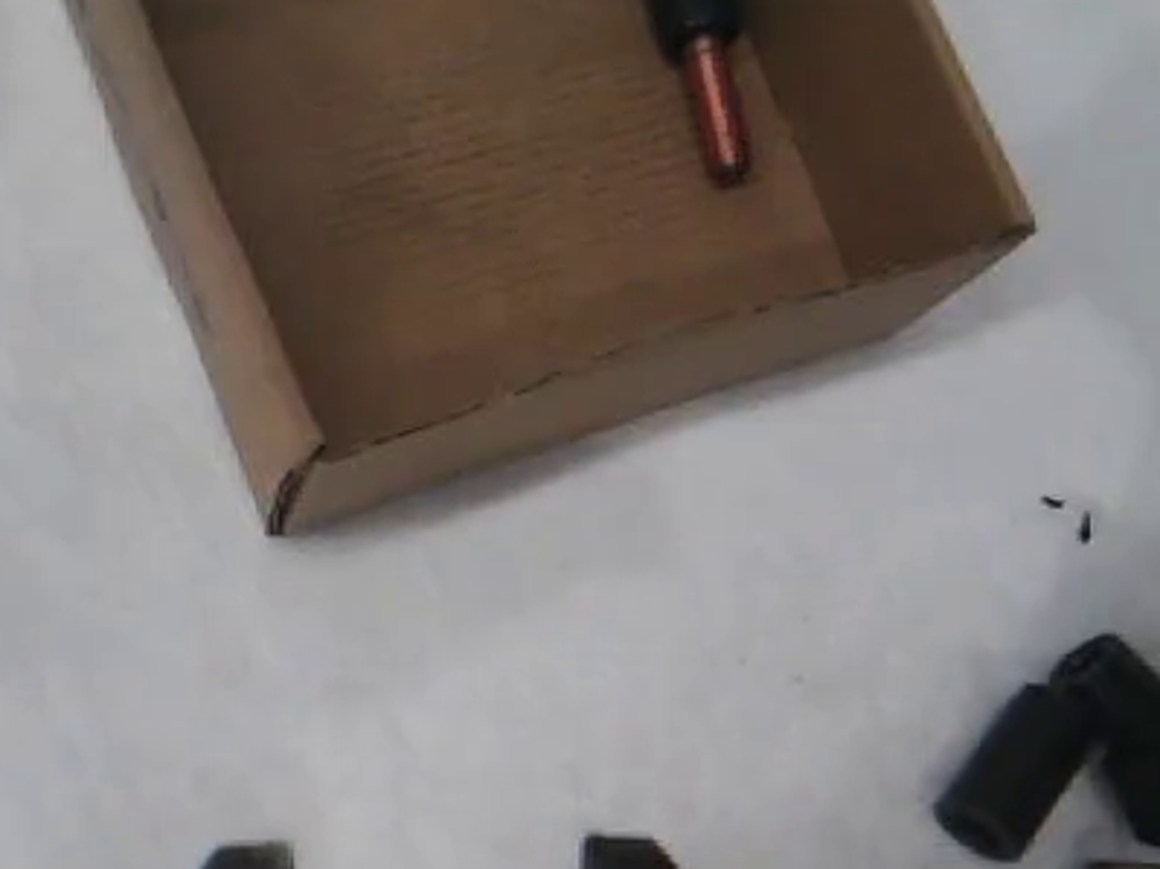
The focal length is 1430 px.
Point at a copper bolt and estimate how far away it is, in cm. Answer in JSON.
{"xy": [707, 62], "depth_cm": 30.1}
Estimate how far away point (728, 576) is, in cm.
29.3
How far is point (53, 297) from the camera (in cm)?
28.0
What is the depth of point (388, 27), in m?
0.303
